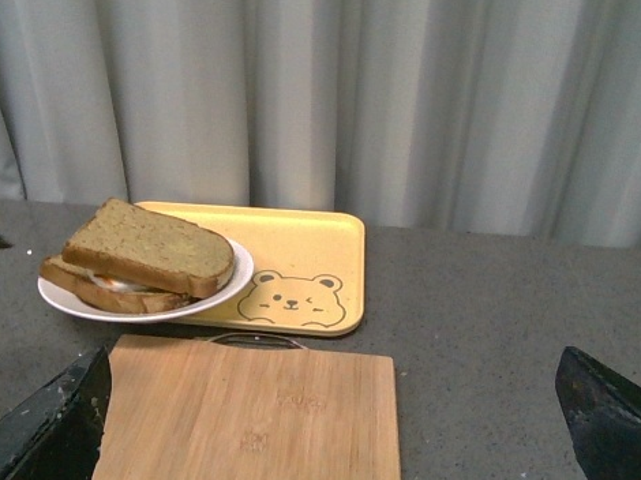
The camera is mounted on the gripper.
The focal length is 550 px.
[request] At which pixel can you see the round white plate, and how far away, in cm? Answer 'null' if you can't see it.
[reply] (205,302), 47.4 cm
